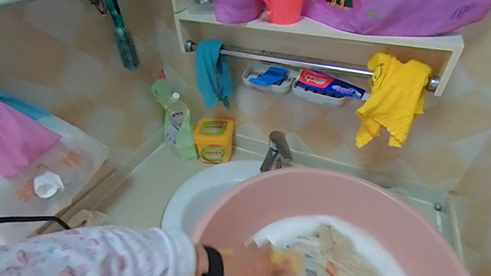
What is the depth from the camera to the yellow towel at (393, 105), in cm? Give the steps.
Opposite edges: (381, 52), (359, 148)
True span across the line of sight ≈ 19.7 cm
Span in pixels = √((381 - 359)² + (148 - 52)²) = 98 px
Focal length ≈ 280 px
Depth = focal length × true span / span in pixels = 280 × 19.7 / 98 = 56.3 cm
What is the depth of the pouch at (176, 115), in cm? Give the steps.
Opposite edges: (163, 79), (186, 160)
True span across the line of sight ≈ 27.3 cm
Span in pixels = √((186 - 163)² + (160 - 79)²) = 84 px
Depth = focal length × true span / span in pixels = 280 × 27.3 / 84 = 91.0 cm
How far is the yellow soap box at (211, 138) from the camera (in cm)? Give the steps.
Opposite edges: (213, 117), (213, 163)
True span across the line of sight ≈ 15.3 cm
Span in pixels = 163 - 117 = 46 px
Depth = focal length × true span / span in pixels = 280 × 15.3 / 46 = 93.1 cm
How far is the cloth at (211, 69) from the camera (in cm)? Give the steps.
Opposite edges: (211, 39), (226, 108)
True span across the line of sight ≈ 18.9 cm
Span in pixels = √((226 - 211)² + (108 - 39)²) = 71 px
Depth = focal length × true span / span in pixels = 280 × 18.9 / 71 = 74.5 cm
